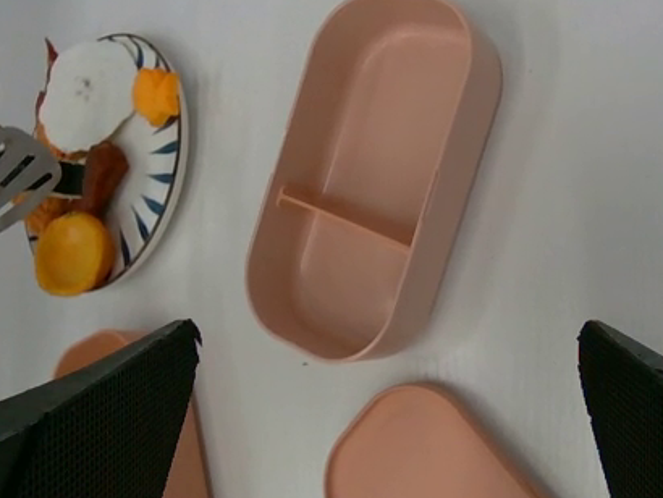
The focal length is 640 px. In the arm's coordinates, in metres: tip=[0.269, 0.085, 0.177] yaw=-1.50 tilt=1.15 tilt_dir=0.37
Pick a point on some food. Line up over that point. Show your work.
Food: at (73, 257)
Where the gripper would land: (586, 347)
Gap right in the image ~ -0.353 m
Gap up in the image ~ 0.064 m
Image right, in the arm's axes = (cos(yaw), sin(yaw)) = (cos(-1.50), sin(-1.50)) = (0.071, -0.997)
Image up, in the arm's axes = (-sin(yaw), cos(yaw)) = (0.997, 0.071)
Move = gap right * image right + gap up * image up = -0.353 * (0.071, -0.997) + 0.064 * (0.997, 0.071) = (0.039, 0.356) m
Goal = tip + move = (0.269, 0.085) + (0.039, 0.356) = (0.308, 0.441) m
Length of the move = sqrt(0.039**2 + 0.356**2) = 0.358 m
Lined up already (within 0.02 m)? 0.358 >= 0.02, so no
